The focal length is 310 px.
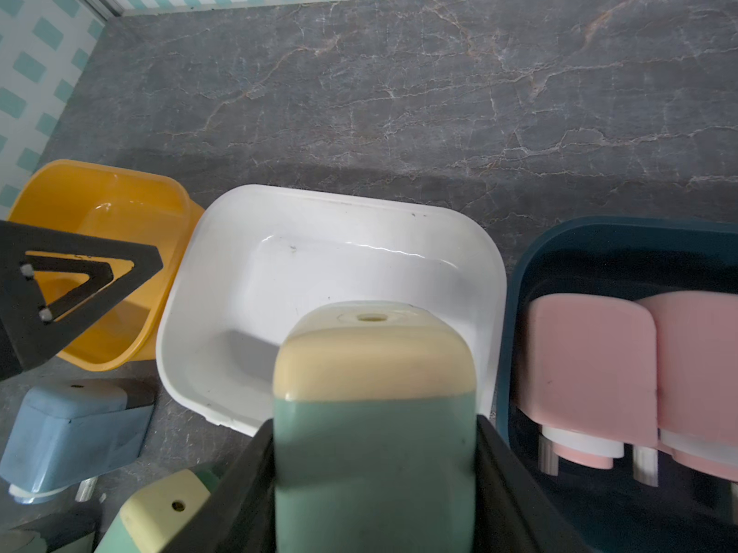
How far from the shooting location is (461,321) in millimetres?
243

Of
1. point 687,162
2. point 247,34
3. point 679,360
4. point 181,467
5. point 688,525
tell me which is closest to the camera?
point 679,360

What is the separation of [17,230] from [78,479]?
0.21m

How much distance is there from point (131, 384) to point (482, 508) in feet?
1.12

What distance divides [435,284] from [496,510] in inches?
7.41

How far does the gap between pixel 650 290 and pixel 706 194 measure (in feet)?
0.27

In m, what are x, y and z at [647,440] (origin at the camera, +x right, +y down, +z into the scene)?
(0.127, 0.069, 0.140)

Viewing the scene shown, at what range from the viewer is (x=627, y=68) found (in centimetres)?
25.6

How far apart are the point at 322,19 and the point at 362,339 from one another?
42.5 centimetres

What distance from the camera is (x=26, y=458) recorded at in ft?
0.77

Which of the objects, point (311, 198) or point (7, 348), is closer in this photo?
point (7, 348)

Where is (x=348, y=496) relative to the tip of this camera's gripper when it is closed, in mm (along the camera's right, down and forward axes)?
(-7, 1, -21)

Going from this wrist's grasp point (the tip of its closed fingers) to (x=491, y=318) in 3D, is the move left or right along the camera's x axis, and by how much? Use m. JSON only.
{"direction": "right", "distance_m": 0.070}

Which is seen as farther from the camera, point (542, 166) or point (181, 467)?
point (181, 467)

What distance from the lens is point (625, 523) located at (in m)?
0.18

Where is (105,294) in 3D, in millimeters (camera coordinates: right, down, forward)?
(-150, 9, 179)

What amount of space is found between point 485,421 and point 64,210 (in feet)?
1.56

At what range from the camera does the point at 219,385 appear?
0.880 feet

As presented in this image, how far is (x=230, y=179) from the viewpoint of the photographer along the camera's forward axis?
1.141ft

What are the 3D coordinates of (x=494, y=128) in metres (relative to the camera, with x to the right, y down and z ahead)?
(0.114, -0.126, 0.277)

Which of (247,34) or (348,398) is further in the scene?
(247,34)

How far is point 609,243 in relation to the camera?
0.19 m

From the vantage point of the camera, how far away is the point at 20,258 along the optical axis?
0.15 m

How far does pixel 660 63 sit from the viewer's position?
250 mm

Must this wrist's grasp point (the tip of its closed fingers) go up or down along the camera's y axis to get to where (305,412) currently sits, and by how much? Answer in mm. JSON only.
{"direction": "up", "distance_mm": 18}

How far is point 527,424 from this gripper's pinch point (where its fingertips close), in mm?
166

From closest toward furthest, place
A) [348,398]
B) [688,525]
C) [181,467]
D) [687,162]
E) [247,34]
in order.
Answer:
[348,398] → [688,525] → [687,162] → [181,467] → [247,34]
